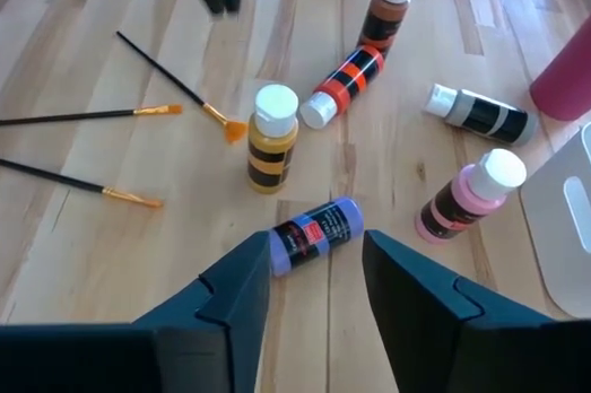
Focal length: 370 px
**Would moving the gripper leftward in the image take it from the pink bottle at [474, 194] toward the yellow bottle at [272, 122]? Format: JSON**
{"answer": "yes"}

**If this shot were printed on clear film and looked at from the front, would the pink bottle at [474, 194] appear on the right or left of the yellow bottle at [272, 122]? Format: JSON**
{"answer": "right"}

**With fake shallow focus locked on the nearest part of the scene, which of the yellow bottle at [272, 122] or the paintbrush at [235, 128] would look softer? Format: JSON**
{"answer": "the paintbrush"}

